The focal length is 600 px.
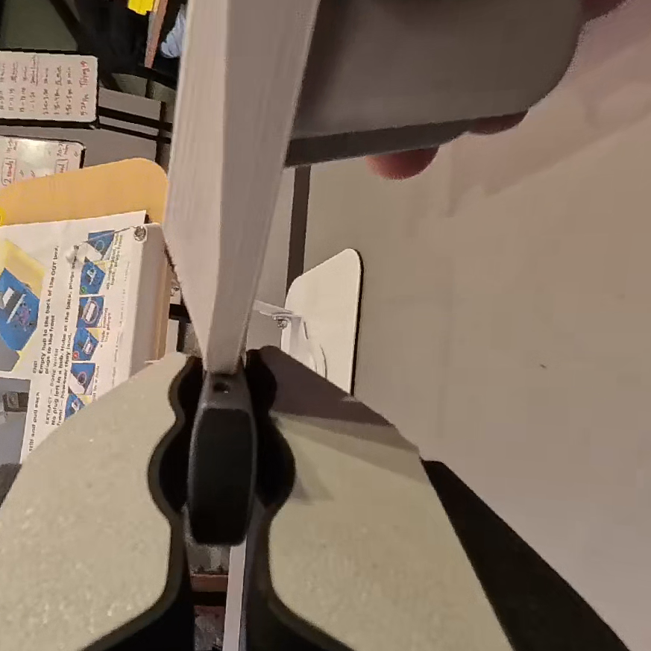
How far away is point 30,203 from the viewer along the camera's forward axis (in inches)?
21.45

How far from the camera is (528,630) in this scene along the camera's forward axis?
0.07 meters

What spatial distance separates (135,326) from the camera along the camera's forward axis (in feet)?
1.47

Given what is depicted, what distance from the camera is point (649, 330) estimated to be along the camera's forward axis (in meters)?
0.27

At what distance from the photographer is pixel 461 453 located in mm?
352

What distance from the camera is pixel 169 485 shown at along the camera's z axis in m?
0.09
